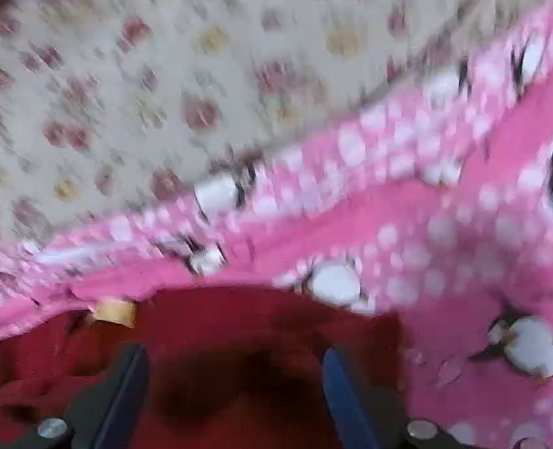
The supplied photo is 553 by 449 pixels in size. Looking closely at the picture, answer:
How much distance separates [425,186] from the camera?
0.25 meters

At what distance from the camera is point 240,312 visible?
0.789ft

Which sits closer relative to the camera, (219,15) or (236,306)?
(236,306)

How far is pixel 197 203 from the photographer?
11.50 inches

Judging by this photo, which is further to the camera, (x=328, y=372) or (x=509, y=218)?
(x=509, y=218)

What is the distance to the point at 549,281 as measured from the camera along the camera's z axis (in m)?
0.18

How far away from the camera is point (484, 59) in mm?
239

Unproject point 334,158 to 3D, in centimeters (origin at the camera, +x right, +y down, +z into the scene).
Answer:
(4.0, -4.6, 27.0)

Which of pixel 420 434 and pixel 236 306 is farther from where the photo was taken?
pixel 236 306

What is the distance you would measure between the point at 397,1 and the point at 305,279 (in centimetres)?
21.4

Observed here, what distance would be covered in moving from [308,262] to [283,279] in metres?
0.02

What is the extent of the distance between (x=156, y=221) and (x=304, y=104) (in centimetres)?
14.1

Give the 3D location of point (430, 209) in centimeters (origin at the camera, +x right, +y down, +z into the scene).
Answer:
(9.9, -1.1, 24.2)

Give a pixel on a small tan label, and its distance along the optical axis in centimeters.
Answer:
(114,312), 28.1 centimeters

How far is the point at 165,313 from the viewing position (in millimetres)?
265

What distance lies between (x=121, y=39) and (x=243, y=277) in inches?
9.04

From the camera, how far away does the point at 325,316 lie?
8.59 inches

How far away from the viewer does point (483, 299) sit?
0.19 meters
